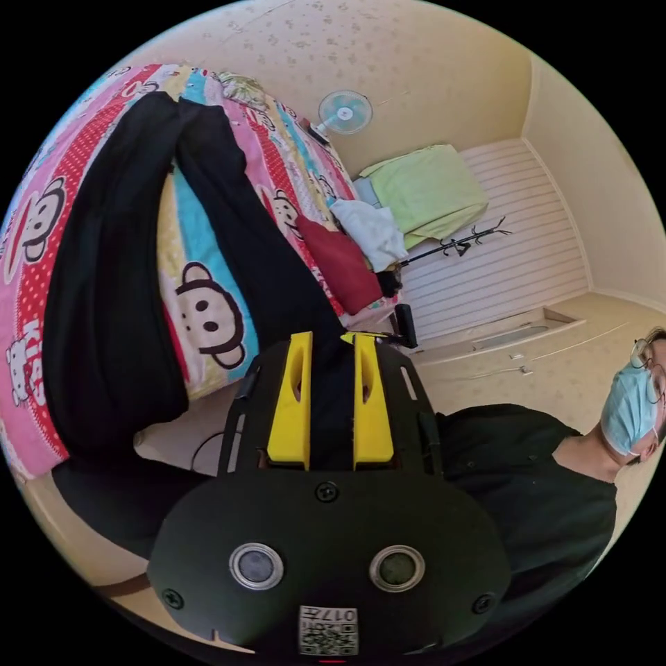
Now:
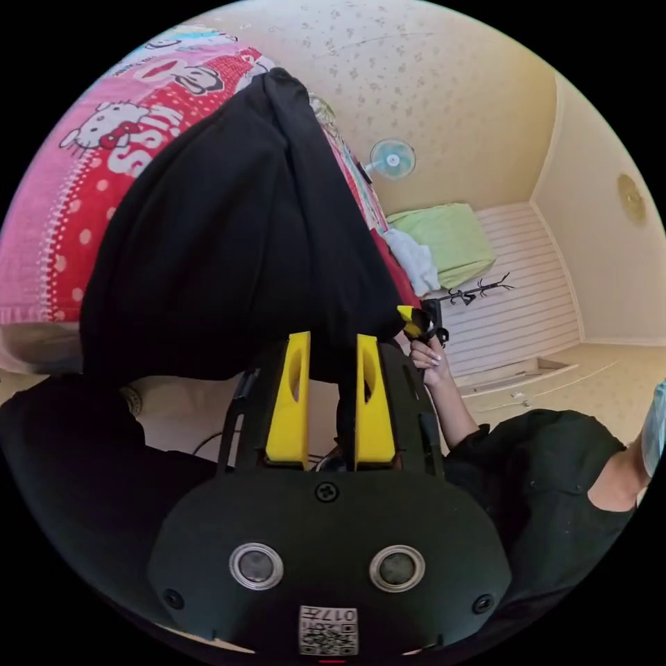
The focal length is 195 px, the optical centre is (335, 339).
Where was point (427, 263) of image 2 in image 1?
[387, 230]
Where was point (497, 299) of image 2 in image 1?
[494, 246]
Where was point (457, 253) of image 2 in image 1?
[443, 200]
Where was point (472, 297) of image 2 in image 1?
[467, 245]
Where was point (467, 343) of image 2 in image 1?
[466, 296]
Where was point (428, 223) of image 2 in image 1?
[407, 171]
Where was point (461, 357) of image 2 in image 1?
[461, 311]
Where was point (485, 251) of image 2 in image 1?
[475, 195]
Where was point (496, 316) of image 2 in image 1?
[495, 265]
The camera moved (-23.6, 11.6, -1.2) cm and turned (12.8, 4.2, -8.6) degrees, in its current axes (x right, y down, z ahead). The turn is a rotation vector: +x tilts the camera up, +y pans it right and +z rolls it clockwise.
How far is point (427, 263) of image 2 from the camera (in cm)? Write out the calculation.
In image 1: (387, 230)
Lens distortion: too large to triangulate
Depth by eye ≈ 86.8 cm
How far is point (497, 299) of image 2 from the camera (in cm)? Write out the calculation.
In image 1: (494, 246)
Lens distortion: too large to triangulate
Depth by eye ≈ 181.5 cm
